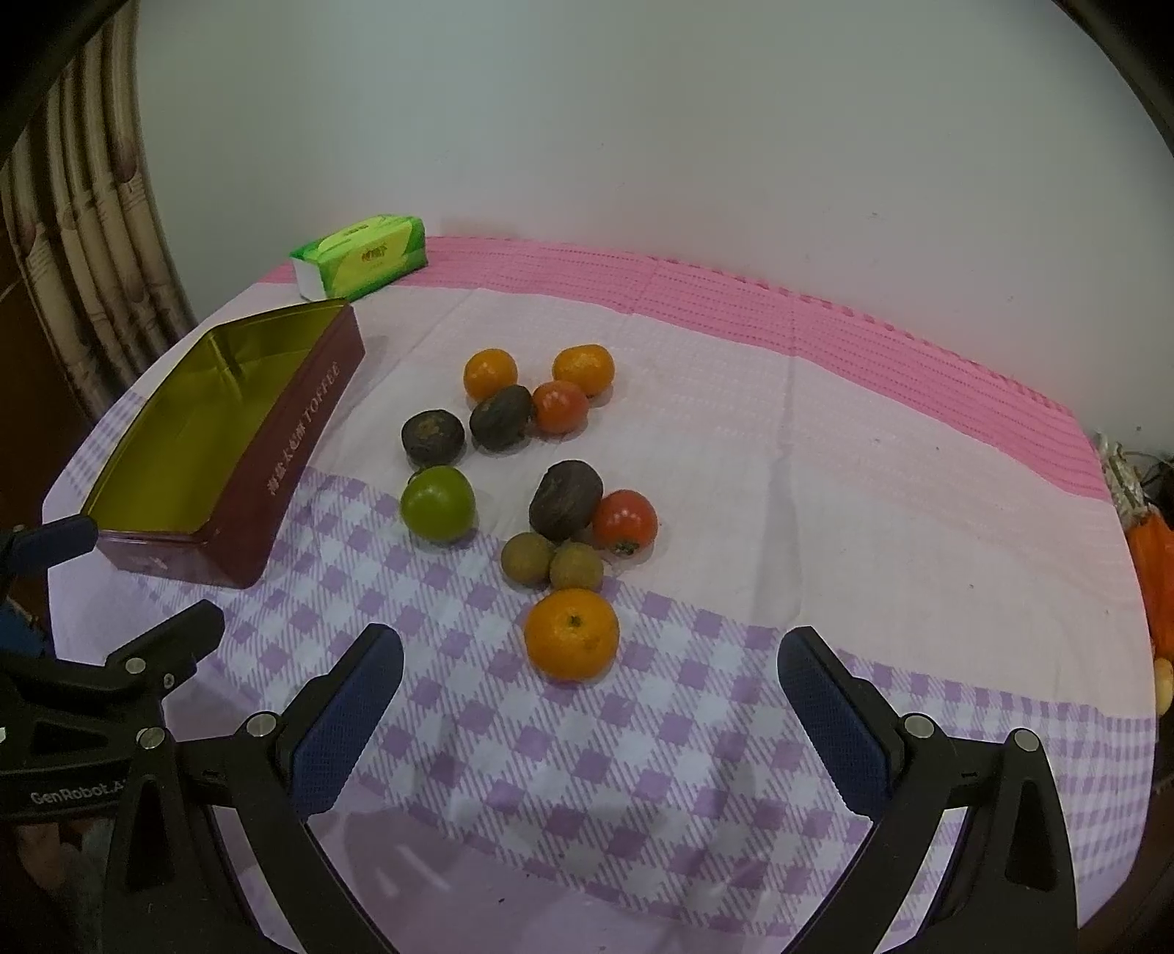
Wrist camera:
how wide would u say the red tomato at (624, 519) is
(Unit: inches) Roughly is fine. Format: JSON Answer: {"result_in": 1}
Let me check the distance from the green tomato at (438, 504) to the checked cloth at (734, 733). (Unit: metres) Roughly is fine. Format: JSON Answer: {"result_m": 0.17}
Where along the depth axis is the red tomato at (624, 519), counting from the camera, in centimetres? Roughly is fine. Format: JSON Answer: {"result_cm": 20}
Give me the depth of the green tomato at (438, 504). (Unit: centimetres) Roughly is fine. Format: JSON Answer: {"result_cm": 20}
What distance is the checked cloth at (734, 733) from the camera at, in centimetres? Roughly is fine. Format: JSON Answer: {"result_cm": 16}
